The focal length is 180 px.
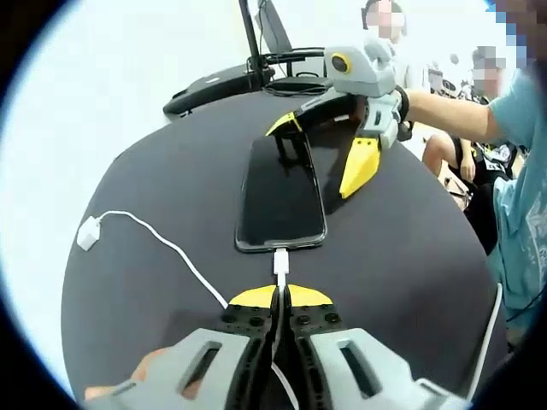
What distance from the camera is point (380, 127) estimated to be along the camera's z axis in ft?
0.439

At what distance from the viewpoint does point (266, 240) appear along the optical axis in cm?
14.6

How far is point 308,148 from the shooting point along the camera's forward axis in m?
0.212

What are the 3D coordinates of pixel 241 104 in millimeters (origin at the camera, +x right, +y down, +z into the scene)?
(-88, -252, 394)

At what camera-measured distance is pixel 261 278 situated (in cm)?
12.8

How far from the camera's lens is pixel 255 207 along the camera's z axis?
17.2 cm

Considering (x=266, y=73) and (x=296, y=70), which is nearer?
(x=266, y=73)

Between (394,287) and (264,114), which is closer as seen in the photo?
(394,287)

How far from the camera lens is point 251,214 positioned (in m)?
0.166

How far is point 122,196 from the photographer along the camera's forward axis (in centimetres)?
24.9

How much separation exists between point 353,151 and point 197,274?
0.170 m

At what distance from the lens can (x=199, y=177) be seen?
0.225 meters

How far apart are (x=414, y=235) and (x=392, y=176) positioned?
75mm

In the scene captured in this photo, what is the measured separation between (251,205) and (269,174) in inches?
1.74

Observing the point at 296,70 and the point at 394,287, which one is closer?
the point at 394,287

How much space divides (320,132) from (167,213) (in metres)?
0.235

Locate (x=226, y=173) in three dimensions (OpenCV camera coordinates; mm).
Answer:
(-62, -40, 217)

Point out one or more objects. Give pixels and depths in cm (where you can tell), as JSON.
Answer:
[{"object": "round bench", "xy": [145, 256], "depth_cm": 15.7}, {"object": "small white charger", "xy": [87, 231]}, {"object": "white cable", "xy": [173, 246]}, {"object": "black phone", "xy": [280, 197], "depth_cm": 17.3}]
